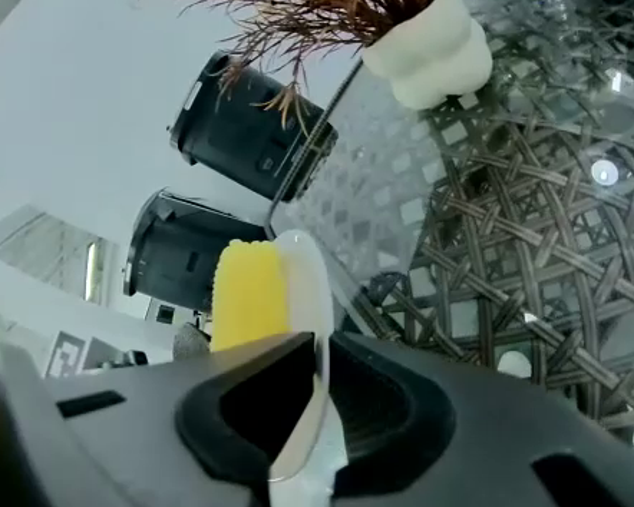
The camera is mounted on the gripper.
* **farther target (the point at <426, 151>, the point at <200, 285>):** point at <200, 285>
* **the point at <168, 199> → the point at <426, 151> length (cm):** 136.5
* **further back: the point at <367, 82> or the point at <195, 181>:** point at <195, 181>
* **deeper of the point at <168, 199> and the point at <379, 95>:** point at <168, 199>
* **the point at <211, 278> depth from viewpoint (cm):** 116.8
